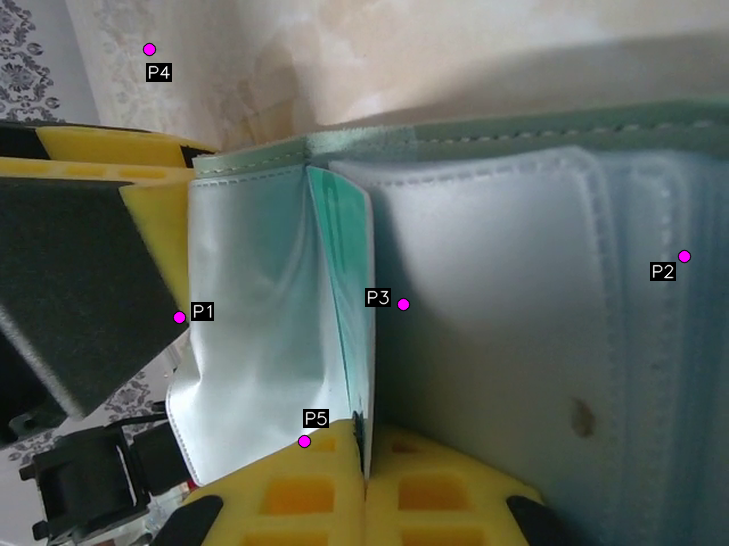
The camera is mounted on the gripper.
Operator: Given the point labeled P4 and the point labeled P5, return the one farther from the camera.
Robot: Farther: the point labeled P4
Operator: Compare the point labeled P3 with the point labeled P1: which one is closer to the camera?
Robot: The point labeled P3 is closest.
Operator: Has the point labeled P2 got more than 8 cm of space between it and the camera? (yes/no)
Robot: No
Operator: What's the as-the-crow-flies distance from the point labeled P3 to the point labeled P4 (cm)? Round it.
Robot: About 21 cm apart.
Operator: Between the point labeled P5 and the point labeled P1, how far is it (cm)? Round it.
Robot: The distance is about 5 cm.
